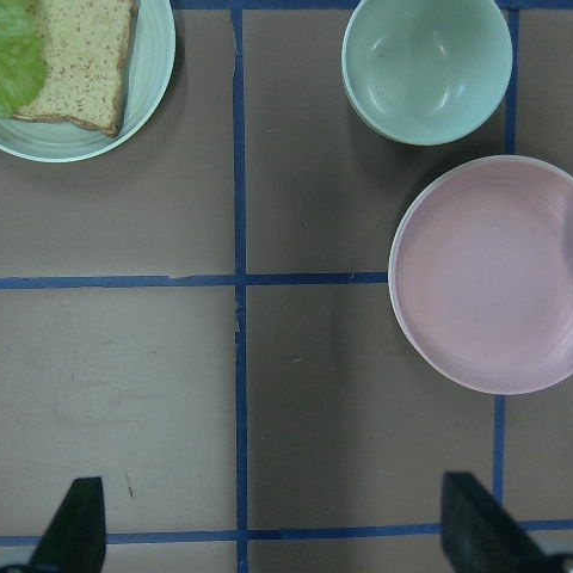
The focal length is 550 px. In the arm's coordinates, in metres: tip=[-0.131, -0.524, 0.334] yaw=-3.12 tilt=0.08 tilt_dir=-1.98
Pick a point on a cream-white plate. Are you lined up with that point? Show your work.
Cream-white plate: pixel (36, 142)
Going straight down, the gripper lands at: (230, 338)
Offset right in the picture ≈ -0.163 m
Offset up in the picture ≈ 0.177 m
Picture right, in the arm's axes = (cos(yaw), sin(yaw)) = (cos(-3.12), sin(-3.12)) = (-1.000, -0.022)
Picture up, in the arm's axes = (-sin(yaw), cos(yaw)) = (0.022, -1.000)
Move = offset right × picture right + offset up × picture up = -0.163 × (-1.000, -0.022) + 0.177 × (0.022, -1.000) = (0.167, -0.173) m
Target = tip + move = (-0.131, -0.524) + (0.167, -0.173) = (0.036, -0.697) m
Distance to move = √(0.167² + (-0.173)²) = 0.240 m
Lined up (within 0.02 m)? 0.240 ≥ 0.02, so no
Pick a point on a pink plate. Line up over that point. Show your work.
Pink plate: pixel (500, 244)
Going straight down, the gripper lands at: (230, 338)
Offset right in the picture ≈ 0.246 m
Offset up in the picture ≈ 0.081 m
Picture right, in the arm's axes = (cos(yaw), sin(yaw)) = (cos(-3.12), sin(-3.12)) = (-1.000, -0.022)
Picture up, in the arm's axes = (-sin(yaw), cos(yaw)) = (0.022, -1.000)
Move = offset right × picture right + offset up × picture up = 0.246 × (-1.000, -0.022) + 0.081 × (0.022, -1.000) = (-0.244, -0.086) m
Target = tip + move = (-0.131, -0.524) + (-0.244, -0.086) = (-0.375, -0.610) m
Distance to move = √((-0.244)² + (-0.086)²) = 0.259 m
Lined up before the move (within 0.02 m)? 0.259 ≥ 0.02, so no
